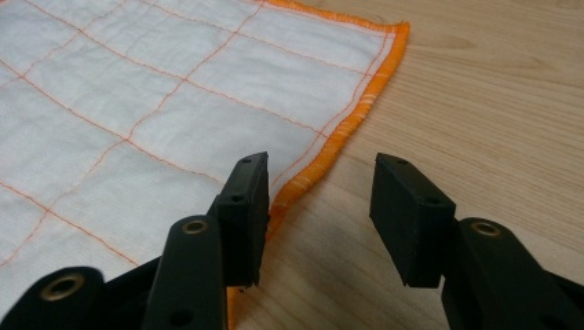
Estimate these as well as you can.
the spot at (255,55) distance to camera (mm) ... 173
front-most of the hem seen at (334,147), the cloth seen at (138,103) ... hem
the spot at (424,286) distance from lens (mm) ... 73
